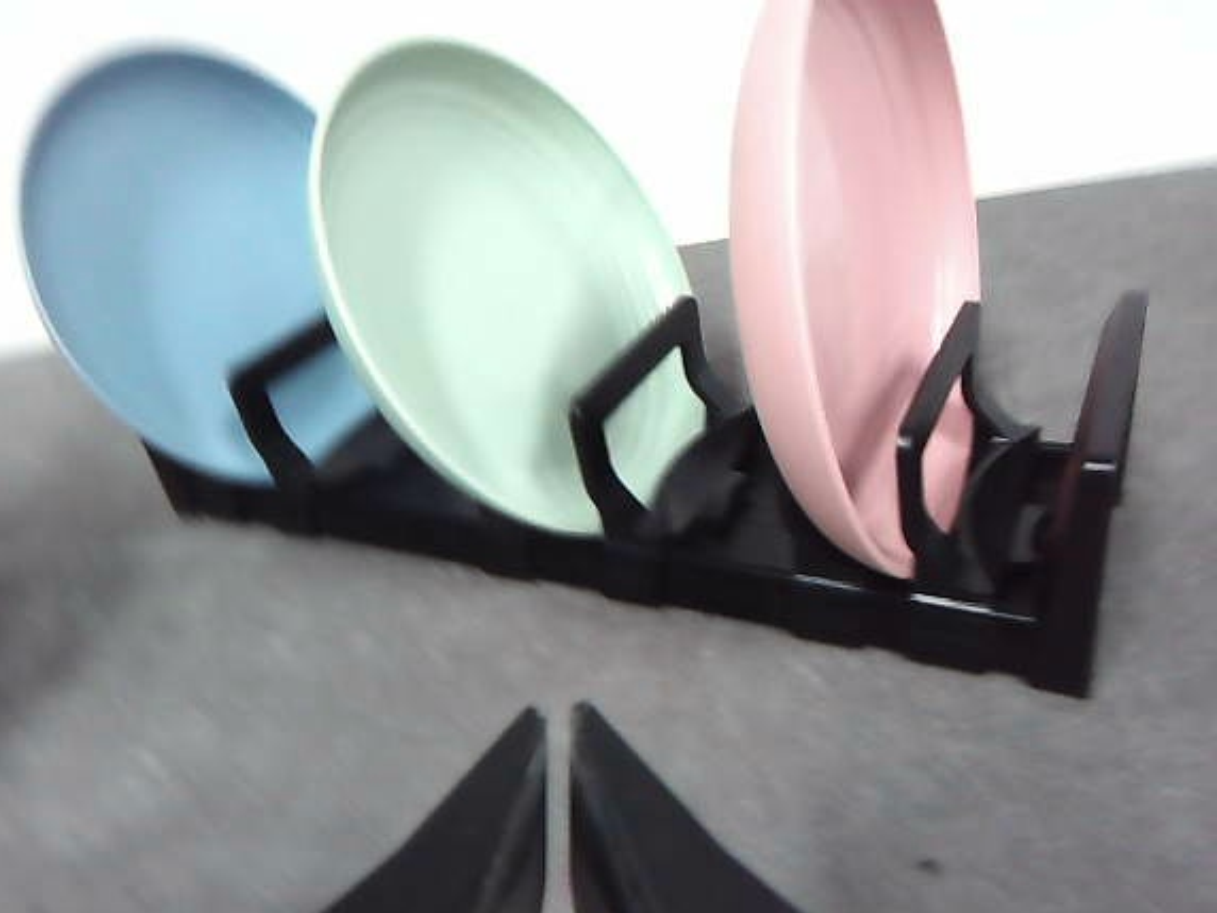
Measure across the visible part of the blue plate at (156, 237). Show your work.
Actual size ≈ 18.7 cm
Edges: (171, 50), (171, 454)
Size in the image = 454 - 50 = 404 px
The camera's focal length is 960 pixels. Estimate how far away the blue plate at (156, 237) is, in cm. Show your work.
Depth = focal length · actual size / size in the image = 960 · 18.7 / 404 = 44.4 cm
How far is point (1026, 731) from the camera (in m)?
0.28
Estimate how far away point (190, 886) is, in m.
0.28
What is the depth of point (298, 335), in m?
0.44
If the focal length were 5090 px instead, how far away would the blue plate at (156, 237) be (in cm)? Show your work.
Depth = focal length · actual size / size in the image = 5090 · 18.7 / 404 = 235.6 cm
